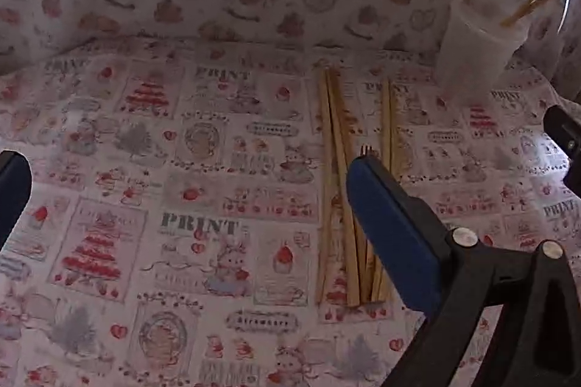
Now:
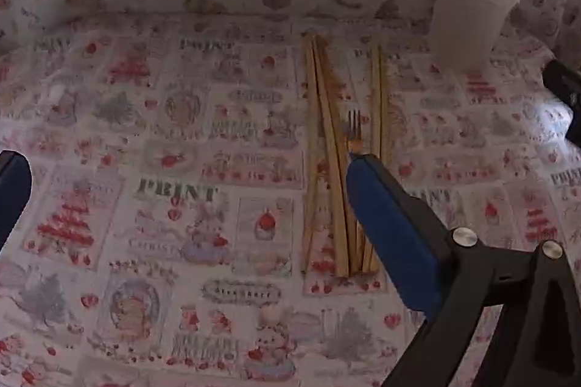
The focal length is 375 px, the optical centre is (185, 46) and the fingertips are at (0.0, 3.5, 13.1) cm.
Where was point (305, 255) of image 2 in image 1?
[320, 287]
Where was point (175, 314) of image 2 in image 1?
[201, 343]
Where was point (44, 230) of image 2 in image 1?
[69, 262]
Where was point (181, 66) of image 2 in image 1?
[199, 96]
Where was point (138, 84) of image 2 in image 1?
[156, 113]
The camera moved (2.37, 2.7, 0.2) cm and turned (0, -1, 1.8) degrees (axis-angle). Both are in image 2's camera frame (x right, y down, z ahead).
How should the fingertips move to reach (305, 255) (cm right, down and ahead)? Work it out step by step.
Match in image 1: (320, 287)
Lens distortion: too large to triangulate
Depth by eye ≈ 19.2 cm
Right of the camera ≈ 7.3 cm
Down from the camera ≈ 12.6 cm
From the fingertips = (right, down, depth) - fingertips = (7.3, 12.6, 19.2) - (0.0, 3.5, 13.1) = (7.3, 9.1, 6.1) cm
Between the fingers? no
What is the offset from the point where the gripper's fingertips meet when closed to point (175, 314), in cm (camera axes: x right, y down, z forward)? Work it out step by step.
Match in image 1: (201, 343)
Lens distortion: too large to triangulate
Depth by eye ≈ 16.8 cm
Right of the camera ≈ -0.6 cm
Down from the camera ≈ 14.8 cm
From the fingertips = (right, down, depth) - fingertips = (-0.6, 14.8, 16.8) - (0.0, 3.5, 13.1) = (-0.6, 11.3, 3.7) cm
Between the fingers? no
